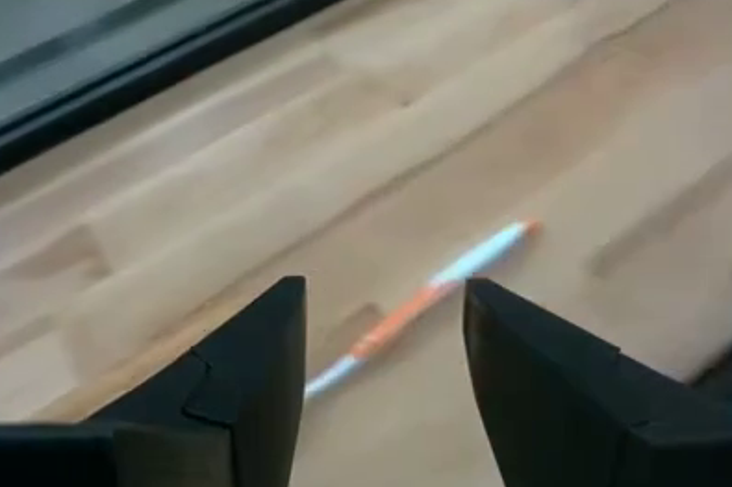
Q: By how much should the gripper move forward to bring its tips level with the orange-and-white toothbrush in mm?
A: 179 mm
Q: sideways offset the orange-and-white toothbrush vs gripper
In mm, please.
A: right: 81 mm
